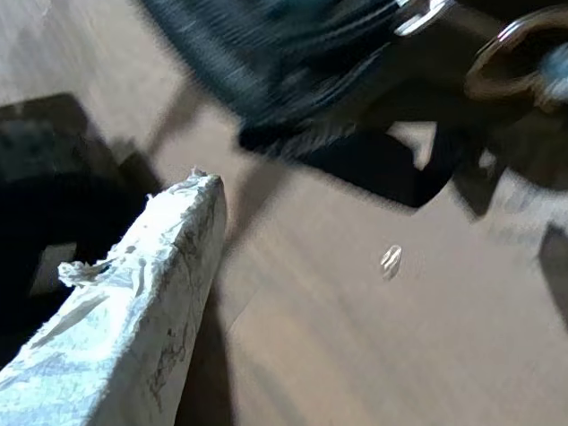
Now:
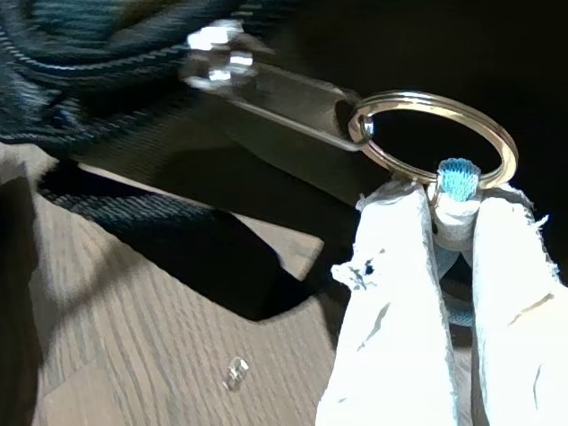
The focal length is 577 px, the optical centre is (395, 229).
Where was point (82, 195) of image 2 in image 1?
[275, 142]
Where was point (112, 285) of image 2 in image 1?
[254, 221]
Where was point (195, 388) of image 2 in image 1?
[359, 283]
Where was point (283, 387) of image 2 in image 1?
[436, 261]
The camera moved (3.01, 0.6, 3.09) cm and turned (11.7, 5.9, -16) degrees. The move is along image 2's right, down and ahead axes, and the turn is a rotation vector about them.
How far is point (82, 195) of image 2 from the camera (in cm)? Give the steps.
Match in image 1: (275, 142)
Lens distortion: small
With the camera's turn undone = (275, 142) rotated by (-11.7, -5.9, 16) degrees = (227, 220)
Disparity in x = 227 - 82 = 145 px
Pixels from centre = 227 - 395 = -168 px
Depth = (focal length * move right - pixels from centre * move ahead) / disparity = (577 * 3.01 - (-168) * 3.09) / 145 = (1736.77 - (-519.12)) / 145 = 2255.89 / 145 = 15.6 cm
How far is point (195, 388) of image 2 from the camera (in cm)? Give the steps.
Match in image 1: (359, 283)
Lens distortion: small
With the camera's turn undone = (359, 283) rotated by (-11.7, -5.9, 16) degrees = (265, 385)
Disparity in x = 265 - 195 = 70 px
Pixels from centre = 265 - 395 = -130 px
Depth = (focal length * move right - pixels from centre * move ahead) / disparity = (577 * 3.01 - (-130) * 3.09) / 70 = (1736.77 - (-401.7)) / 70 = 2138.47 / 70 = 30.5 cm
